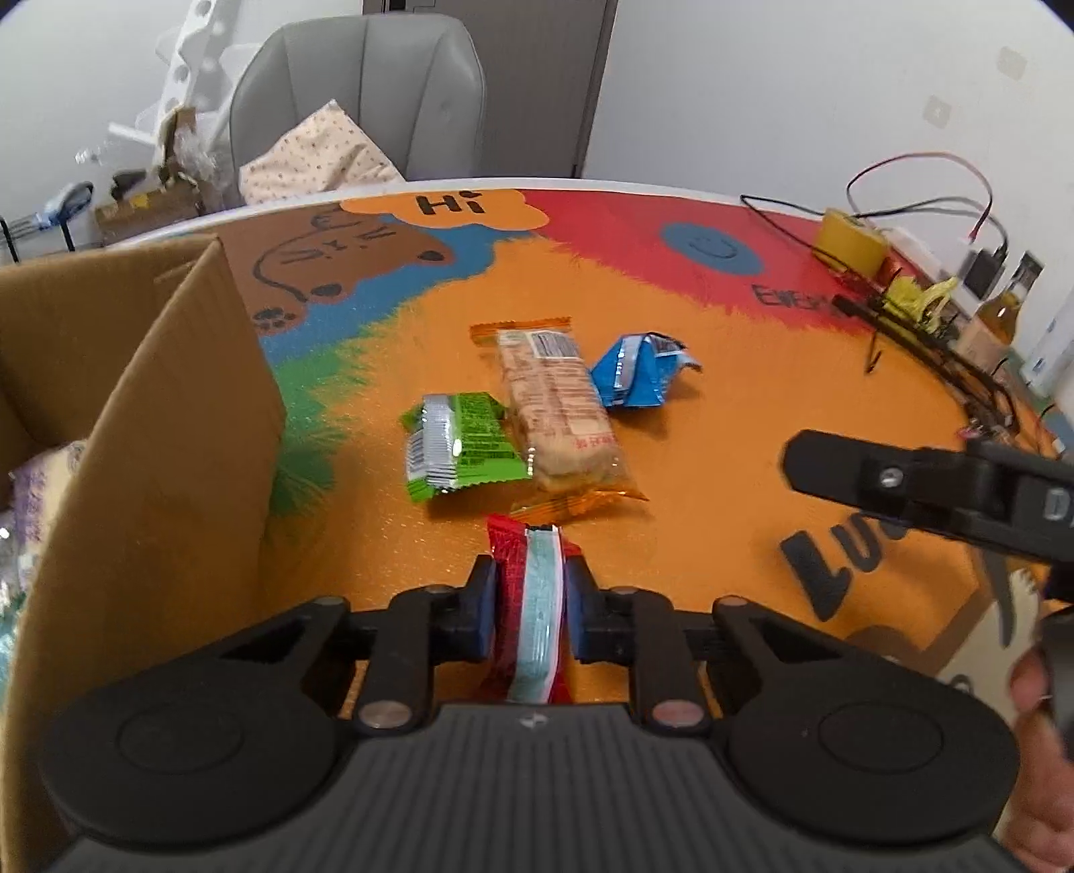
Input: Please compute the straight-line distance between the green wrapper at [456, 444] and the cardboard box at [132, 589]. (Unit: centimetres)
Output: 12 cm.
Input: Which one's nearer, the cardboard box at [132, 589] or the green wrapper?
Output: The cardboard box.
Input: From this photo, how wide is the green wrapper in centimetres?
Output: 4 cm.
